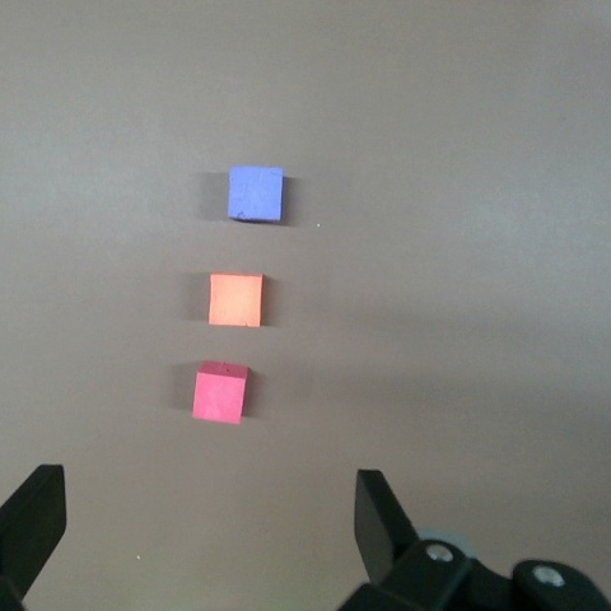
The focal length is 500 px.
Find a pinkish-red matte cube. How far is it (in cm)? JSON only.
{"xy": [219, 381], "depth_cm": 60.5}
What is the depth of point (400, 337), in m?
0.64
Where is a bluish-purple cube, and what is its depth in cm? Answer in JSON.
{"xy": [256, 187], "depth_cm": 57.2}
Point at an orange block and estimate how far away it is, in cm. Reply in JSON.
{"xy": [233, 292], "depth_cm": 59.3}
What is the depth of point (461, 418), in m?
0.65
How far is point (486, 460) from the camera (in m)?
0.66
